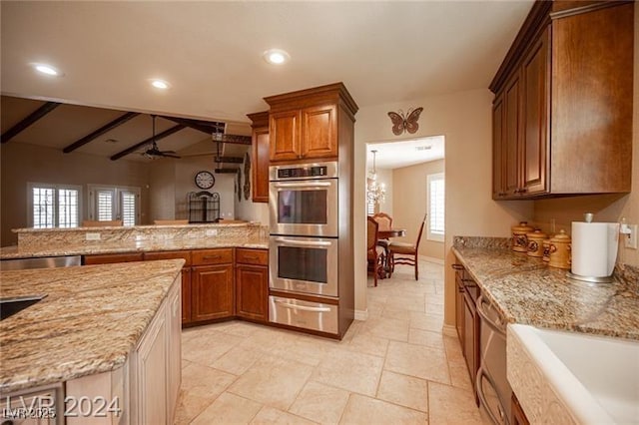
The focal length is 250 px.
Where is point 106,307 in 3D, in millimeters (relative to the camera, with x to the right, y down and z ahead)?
(-852, 381, 1004)

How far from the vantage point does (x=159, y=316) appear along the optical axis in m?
1.20

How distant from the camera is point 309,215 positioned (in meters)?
2.56

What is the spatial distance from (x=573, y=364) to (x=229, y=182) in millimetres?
9374

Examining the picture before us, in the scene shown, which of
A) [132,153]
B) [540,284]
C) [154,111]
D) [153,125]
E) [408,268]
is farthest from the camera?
[132,153]

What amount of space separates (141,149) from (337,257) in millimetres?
8174

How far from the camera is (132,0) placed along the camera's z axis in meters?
1.47

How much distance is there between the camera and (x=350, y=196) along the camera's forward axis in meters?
2.90

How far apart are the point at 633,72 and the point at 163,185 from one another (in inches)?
403

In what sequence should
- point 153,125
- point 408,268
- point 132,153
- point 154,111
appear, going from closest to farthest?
point 154,111 → point 408,268 → point 153,125 → point 132,153

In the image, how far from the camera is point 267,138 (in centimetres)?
320

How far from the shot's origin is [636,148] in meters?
1.27

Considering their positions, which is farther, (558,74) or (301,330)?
(301,330)

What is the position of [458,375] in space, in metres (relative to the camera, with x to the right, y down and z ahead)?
(1.09, 1.28, 1.97)

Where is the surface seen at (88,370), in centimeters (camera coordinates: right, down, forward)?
(-60, 41, 66)

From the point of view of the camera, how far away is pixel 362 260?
299 centimetres

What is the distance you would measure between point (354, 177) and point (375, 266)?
6.48 ft

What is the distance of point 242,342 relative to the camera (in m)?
2.49

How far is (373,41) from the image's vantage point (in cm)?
181

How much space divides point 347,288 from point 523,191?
70.7 inches

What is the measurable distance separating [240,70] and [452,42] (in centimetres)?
170

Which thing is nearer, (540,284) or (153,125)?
(540,284)

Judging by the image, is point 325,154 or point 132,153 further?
point 132,153
